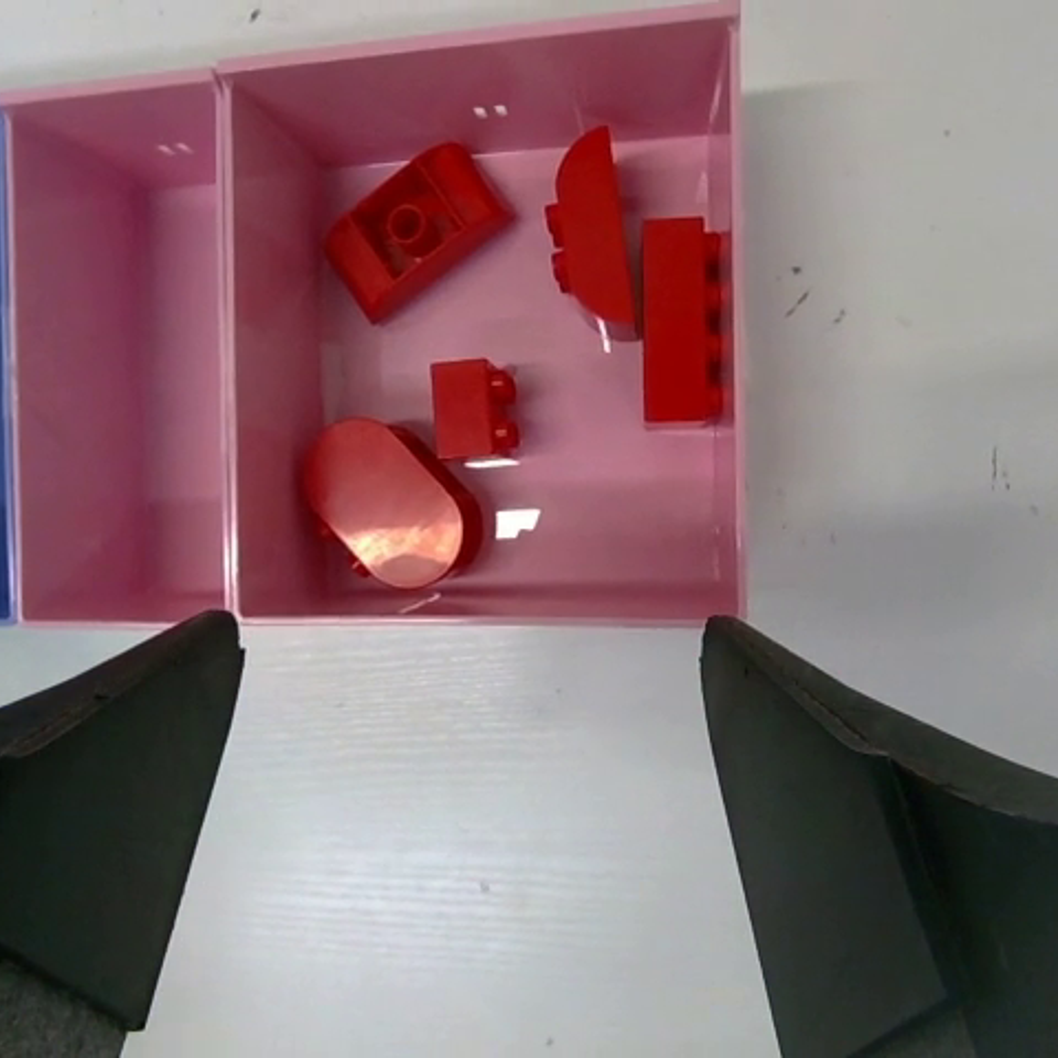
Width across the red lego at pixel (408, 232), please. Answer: 1.4 inches.
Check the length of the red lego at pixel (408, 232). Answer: 2.3 inches.
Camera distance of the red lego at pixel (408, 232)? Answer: 11.8 inches.
